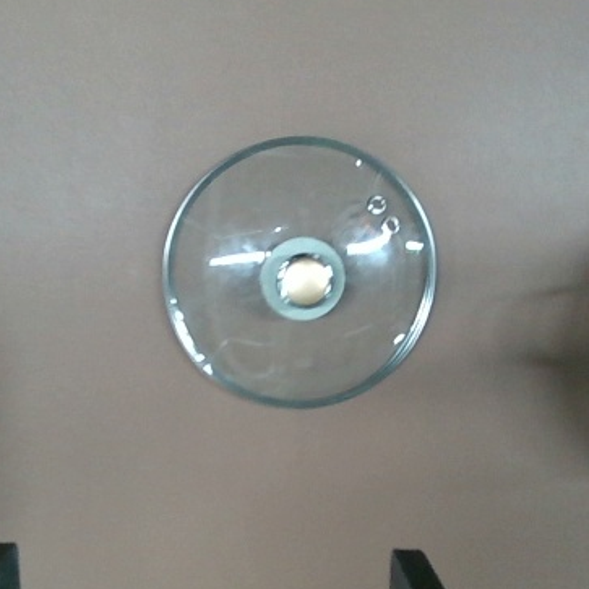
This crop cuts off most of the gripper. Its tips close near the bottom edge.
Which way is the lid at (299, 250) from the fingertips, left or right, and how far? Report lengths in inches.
The arm's lateral step to align the jaws with the lid at (299, 250) is 2.2 in to the right.
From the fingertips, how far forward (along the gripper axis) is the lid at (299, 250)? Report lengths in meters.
The remaining forward travel before the fingers are even with the lid at (299, 250) is 0.401 m.
